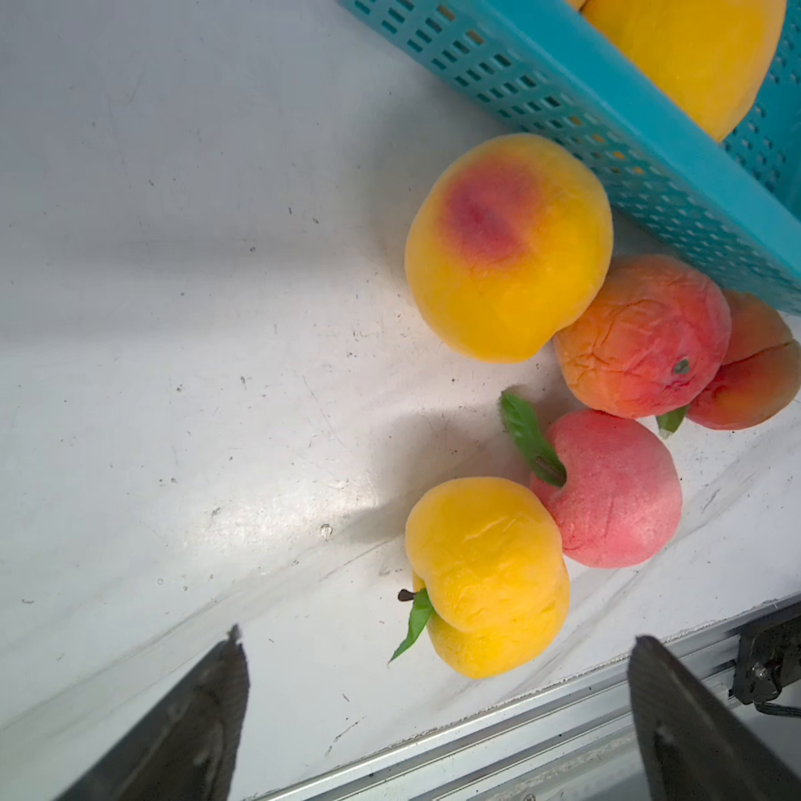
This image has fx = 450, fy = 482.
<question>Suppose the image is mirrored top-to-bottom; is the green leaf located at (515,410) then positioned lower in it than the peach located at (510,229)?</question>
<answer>no</answer>
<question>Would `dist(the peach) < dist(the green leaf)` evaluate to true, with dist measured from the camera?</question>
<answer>yes</answer>
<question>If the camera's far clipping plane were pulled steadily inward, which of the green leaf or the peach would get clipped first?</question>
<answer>the green leaf</answer>
